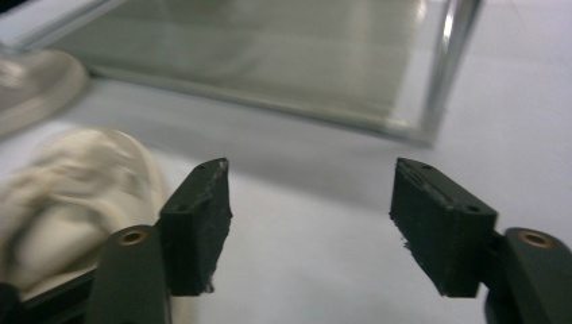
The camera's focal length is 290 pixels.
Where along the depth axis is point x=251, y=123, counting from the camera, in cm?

23

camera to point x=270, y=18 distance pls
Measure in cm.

34

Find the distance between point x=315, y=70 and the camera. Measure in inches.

10

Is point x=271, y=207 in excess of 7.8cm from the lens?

yes

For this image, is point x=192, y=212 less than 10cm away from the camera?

yes

